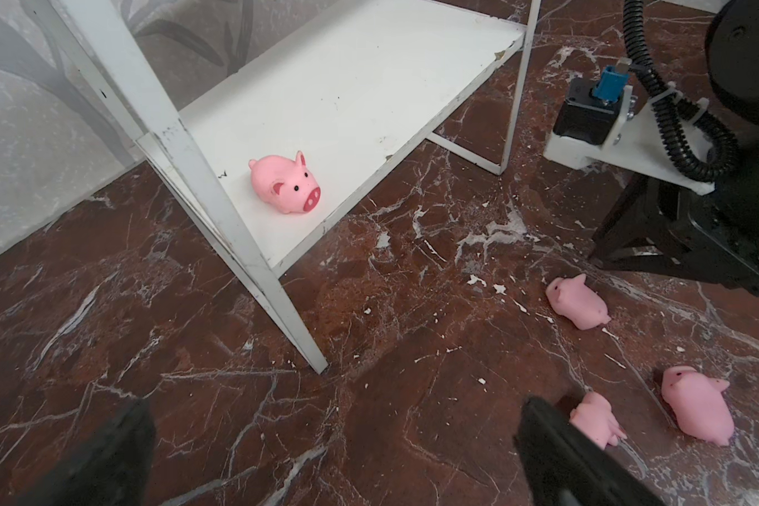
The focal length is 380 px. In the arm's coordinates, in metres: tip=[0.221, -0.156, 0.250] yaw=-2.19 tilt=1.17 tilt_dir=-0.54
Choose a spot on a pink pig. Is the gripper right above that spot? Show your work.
Pink pig: pixel (284, 183)
Where the gripper would land: (400, 500)
Error right in the picture ~ -0.041 m
Error up in the picture ~ 0.137 m
Picture right, in the arm's axes = (cos(yaw), sin(yaw)) = (cos(-2.19), sin(-2.19)) = (-0.580, -0.814)
Picture up, in the arm's axes = (-sin(yaw), cos(yaw)) = (0.814, -0.580)
Move = error right * picture right + error up * picture up = -0.041 * (-0.580, -0.814) + 0.137 * (0.814, -0.580) = (0.135, -0.046) m
New position = tip + move = (0.221, -0.156) + (0.135, -0.046) = (0.356, -0.202) m
Length of the move = sqrt(0.135**2 + (-0.046)**2) = 0.143 m
Lined up (within 0.02 m)? 0.143 >= 0.02, so no
